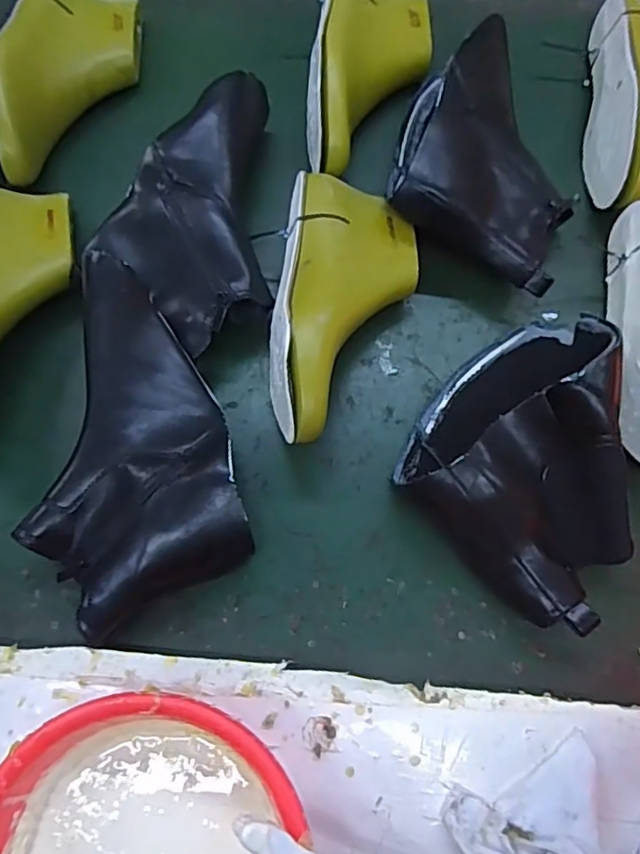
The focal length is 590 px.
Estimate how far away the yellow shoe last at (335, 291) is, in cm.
49.1
